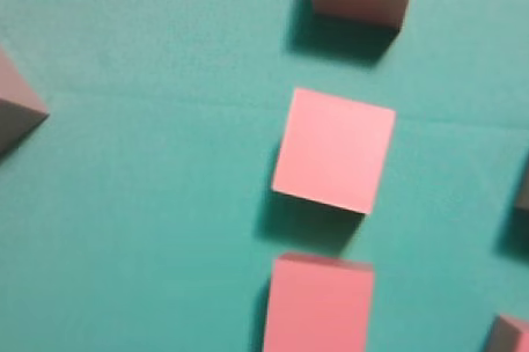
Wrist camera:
the cube located at (x=336, y=138) grip opening: 3 centimetres.
